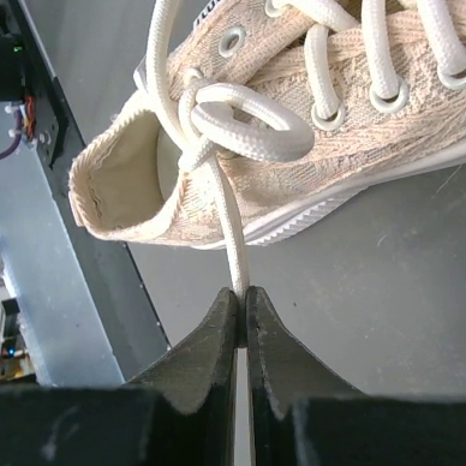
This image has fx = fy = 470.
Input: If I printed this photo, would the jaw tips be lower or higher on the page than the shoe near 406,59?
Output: Lower.
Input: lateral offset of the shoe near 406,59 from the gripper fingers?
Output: Right 1.5 in.
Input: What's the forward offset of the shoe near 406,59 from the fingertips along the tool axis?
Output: 0.6 in.
